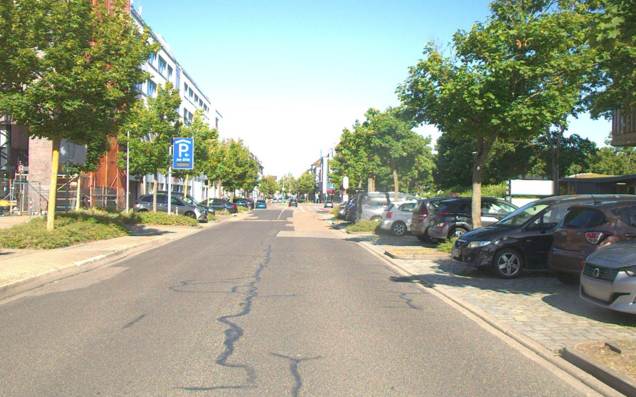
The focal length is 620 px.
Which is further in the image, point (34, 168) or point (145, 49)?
point (34, 168)

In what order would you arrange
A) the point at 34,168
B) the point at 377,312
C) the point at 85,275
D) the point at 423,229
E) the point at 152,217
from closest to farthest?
the point at 377,312
the point at 85,275
the point at 423,229
the point at 152,217
the point at 34,168

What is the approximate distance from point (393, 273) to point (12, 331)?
8.14m

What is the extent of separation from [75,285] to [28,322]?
138 inches

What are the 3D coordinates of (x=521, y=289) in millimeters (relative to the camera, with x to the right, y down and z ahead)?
(3521, 1501, 10763)

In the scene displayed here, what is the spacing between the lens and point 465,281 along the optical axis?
1163 centimetres

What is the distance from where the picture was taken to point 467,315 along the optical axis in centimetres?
843

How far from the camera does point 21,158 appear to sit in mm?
35661

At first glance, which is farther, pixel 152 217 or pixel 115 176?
pixel 115 176

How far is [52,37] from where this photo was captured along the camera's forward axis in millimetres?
15935

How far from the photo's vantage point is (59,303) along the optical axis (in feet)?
28.9

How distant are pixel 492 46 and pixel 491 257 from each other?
17.5 ft

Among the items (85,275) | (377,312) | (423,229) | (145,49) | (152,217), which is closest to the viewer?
(377,312)

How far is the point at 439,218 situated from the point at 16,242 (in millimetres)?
12170

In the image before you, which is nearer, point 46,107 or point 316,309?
point 316,309

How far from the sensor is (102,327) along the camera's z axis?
7185mm

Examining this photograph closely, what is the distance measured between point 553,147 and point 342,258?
35686mm

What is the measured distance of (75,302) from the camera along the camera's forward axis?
351 inches

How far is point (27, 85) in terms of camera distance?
17.9 meters

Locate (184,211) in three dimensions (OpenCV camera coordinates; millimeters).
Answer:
(-7934, 767, 36590)

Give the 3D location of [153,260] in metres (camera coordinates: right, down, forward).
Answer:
(-4.02, 1.45, 15.05)

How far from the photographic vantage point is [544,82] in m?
16.8

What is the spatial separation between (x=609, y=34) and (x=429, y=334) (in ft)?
12.0
